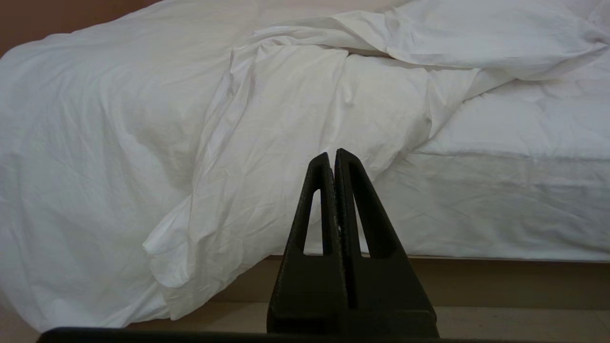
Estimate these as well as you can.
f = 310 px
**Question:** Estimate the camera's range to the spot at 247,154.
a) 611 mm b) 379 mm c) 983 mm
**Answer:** b)

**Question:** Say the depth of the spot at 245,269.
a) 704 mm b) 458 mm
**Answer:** b)

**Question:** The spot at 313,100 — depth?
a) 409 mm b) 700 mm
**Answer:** a)

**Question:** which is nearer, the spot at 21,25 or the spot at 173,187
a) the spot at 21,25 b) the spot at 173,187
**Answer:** b)

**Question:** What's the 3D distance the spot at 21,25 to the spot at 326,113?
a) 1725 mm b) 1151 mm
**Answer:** a)

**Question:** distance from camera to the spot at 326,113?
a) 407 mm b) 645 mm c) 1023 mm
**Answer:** a)

